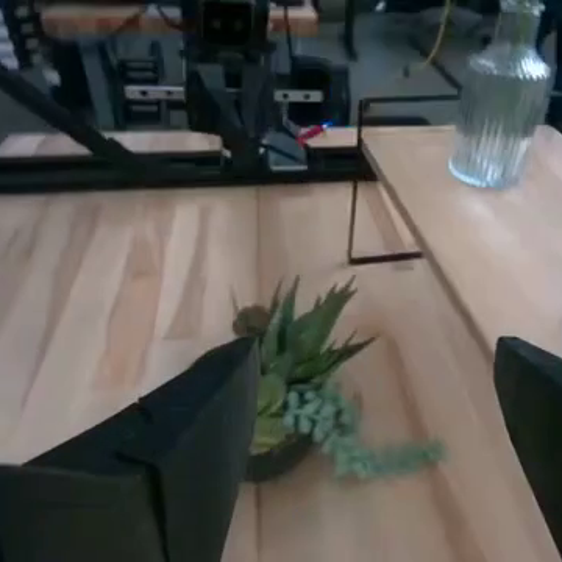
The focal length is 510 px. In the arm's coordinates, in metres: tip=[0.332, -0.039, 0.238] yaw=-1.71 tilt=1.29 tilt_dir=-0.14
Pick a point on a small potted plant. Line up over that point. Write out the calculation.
Small potted plant: at (308, 416)
Spot straight below the gripper: below the image
Gap right in the image ≈ -0.033 m
Gap up in the image ≈ 0.131 m
Image right, in the arm's axes = (cos(yaw), sin(yaw)) = (cos(-1.71), sin(-1.71)) = (-0.139, -0.990)
Image up, in the arm's axes = (-sin(yaw), cos(yaw)) = (0.990, -0.139)
Move = gap right * image right + gap up * image up = -0.033 * (-0.139, -0.990) + 0.131 * (0.990, -0.139) = (0.134, 0.014) m
Goal = tip + move = (0.332, -0.039) + (0.134, 0.014) = (0.466, -0.025) m
Distance to move = sqrt(0.134^2 + 0.014^2) = 0.135 m
Lined up before the move (within 0.02 m)? 0.135 >= 0.02, so no
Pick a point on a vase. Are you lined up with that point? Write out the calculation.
Vase: at (506, 88)
Spot straight below the gripper: below the image
Gap right in the image ≈ 0.102 m
Gap up in the image ≈ 0.286 m
Image right, in the arm's axes = (cos(yaw), sin(yaw)) = (cos(-1.71), sin(-1.71)) = (-0.139, -0.990)
Image up, in the arm's axes = (-sin(yaw), cos(yaw)) = (0.990, -0.139)
Move = gap right * image right + gap up * image up = 0.102 * (-0.139, -0.990) + 0.286 * (0.990, -0.139) = (0.269, -0.141) m
Goal = tip + move = (0.332, -0.039) + (0.269, -0.141) = (0.601, -0.180) m
Distance to move = sqrt(0.269^2 + (-0.141)^2) = 0.304 m
Lined up (within 0.02 m)? 0.304 >= 0.02, so no
